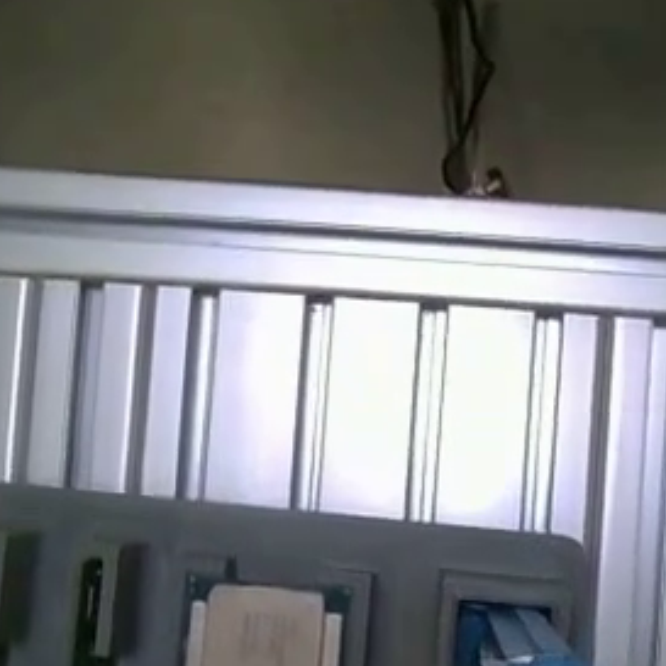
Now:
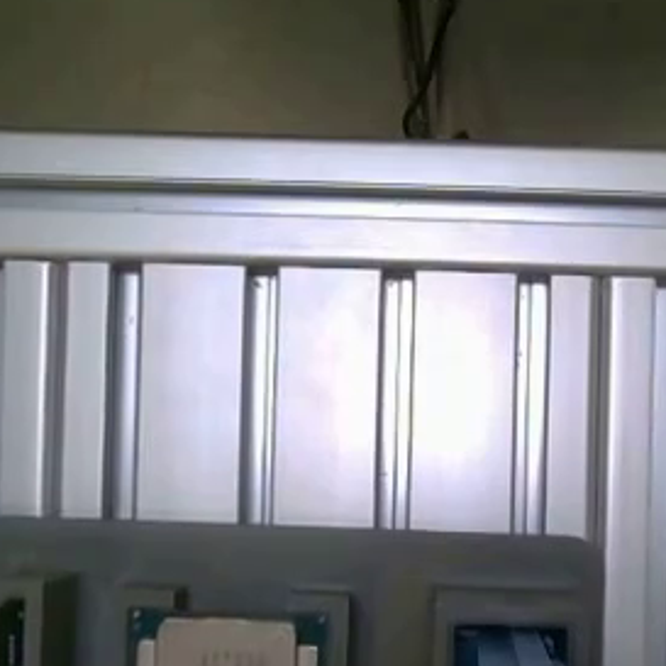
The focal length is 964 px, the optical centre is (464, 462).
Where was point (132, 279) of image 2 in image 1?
[209, 302]
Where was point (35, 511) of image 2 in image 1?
[119, 488]
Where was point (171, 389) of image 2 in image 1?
[237, 392]
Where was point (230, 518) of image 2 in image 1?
[282, 504]
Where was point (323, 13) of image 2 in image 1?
[372, 55]
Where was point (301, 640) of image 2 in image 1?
[328, 609]
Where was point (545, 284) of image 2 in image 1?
[558, 320]
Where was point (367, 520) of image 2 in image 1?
[398, 512]
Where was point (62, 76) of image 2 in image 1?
[123, 102]
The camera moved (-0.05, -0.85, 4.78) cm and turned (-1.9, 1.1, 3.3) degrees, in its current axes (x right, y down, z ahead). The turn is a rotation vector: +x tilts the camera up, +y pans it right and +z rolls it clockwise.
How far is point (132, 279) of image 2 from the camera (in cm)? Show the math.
Match in image 1: (209, 302)
Lens distortion: small
Corrected for the turn = (209, 302) rotated by (1.9, -1.1, -3.3) degrees = (178, 284)
Disparity in x = 178 - 132 = 46 px
Pixels from centre = 178 - 464 = -286 px
Depth = (focal length × move right - pixels from centre × move ahead) / disparity = (964 × (-0.05) - (-286) × 4.78) / 46 = (-48.2 - (-1367.08)) / 46 = 1318.88 / 46 = 28.7 cm
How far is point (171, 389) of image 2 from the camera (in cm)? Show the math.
Match in image 1: (237, 392)
Lens distortion: small
Corrected for the turn = (237, 392) rotated by (1.9, -1.1, -3.3) degrees = (212, 373)
Disparity in x = 212 - 171 = 41 px
Pixels from centre = 212 - 464 = -252 px
Depth = (focal length × move right - pixels from centre × move ahead) / disparity = (964 × (-0.05) - (-252) × 4.78) / 41 = (-48.2 - (-1204.56)) / 41 = 1156.36 / 41 = 28.2 cm
